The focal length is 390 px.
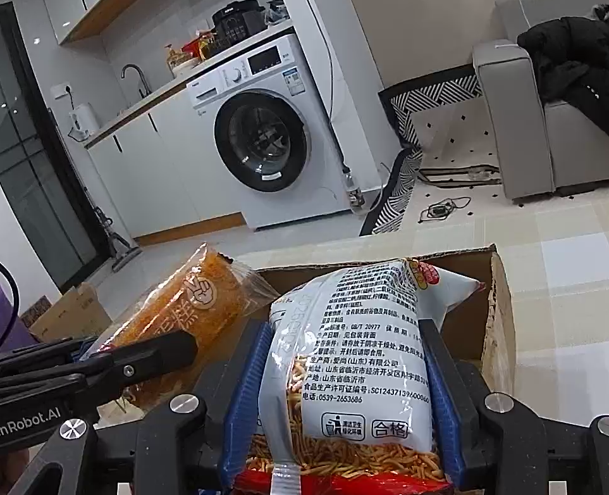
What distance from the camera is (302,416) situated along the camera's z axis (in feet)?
0.300

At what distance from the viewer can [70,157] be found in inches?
105.88

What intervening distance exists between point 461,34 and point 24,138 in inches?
126.45

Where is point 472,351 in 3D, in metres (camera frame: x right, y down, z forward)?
(0.120, 0.077, 0.256)

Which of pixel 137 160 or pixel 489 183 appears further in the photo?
pixel 137 160

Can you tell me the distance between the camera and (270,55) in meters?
1.743

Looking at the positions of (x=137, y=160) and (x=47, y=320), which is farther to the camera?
(x=137, y=160)

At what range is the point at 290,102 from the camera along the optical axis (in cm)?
182.9

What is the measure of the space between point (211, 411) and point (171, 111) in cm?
253.7

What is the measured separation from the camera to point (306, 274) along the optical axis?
297 mm

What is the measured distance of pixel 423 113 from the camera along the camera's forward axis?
7.595ft

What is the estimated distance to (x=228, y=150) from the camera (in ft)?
6.908

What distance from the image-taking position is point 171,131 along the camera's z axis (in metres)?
2.380

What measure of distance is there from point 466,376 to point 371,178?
1.878 m

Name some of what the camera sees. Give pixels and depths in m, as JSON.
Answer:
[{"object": "bread roll", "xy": [177, 309], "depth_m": 0.185}]

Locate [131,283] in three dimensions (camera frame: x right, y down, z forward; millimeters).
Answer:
(-1202, 256, 2504)

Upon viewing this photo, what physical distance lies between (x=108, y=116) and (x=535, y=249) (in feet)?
11.452

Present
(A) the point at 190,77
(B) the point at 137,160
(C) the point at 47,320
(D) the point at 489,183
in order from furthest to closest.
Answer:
(B) the point at 137,160 > (A) the point at 190,77 > (D) the point at 489,183 > (C) the point at 47,320
